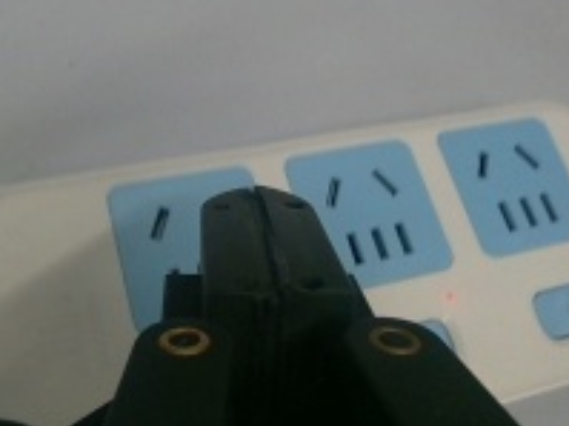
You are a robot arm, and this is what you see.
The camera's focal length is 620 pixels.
| closer to camera (the spot at pixel 72,335 vs the strip at pixel 507,213) | the spot at pixel 72,335 |
| the spot at pixel 15,324 z-depth | 11.8 cm |
| sensor-to-spot at pixel 172,235 distance | 13.4 cm |
| the spot at pixel 152,35 camera range | 18.6 cm |
| camera range to the spot at pixel 321,210 | 14.8 cm |
| the spot at pixel 278,333 camera range | 7.5 cm |
| the spot at pixel 152,35 distance from the strip at pixel 507,213 | 11.2 cm |
